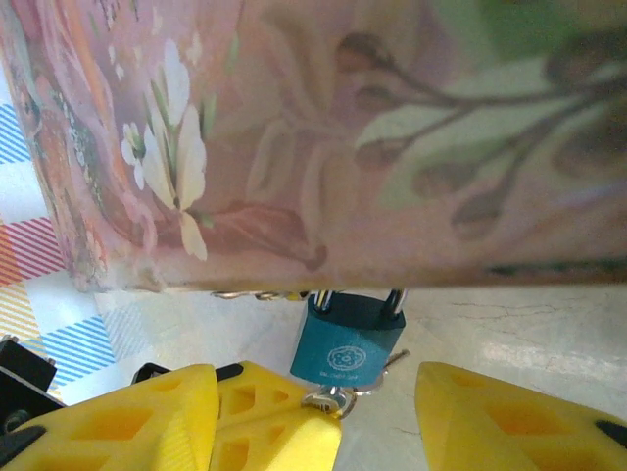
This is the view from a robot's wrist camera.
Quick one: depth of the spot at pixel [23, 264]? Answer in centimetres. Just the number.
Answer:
57.4
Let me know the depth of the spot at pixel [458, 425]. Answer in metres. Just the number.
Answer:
0.066
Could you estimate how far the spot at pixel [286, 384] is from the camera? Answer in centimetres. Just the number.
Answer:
13.1
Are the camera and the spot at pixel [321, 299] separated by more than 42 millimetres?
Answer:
yes
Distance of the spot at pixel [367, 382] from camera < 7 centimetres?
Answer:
no
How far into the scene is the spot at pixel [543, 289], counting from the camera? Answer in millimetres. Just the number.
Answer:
108
